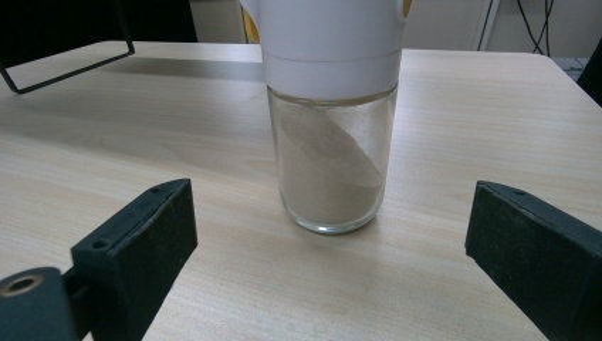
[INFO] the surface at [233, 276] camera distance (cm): 16.8
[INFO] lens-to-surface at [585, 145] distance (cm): 26.5
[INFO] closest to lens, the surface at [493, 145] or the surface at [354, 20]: surface at [354, 20]
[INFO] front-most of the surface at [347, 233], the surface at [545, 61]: surface at [347, 233]
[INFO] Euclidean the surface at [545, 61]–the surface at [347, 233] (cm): 47.8
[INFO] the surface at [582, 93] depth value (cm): 35.9
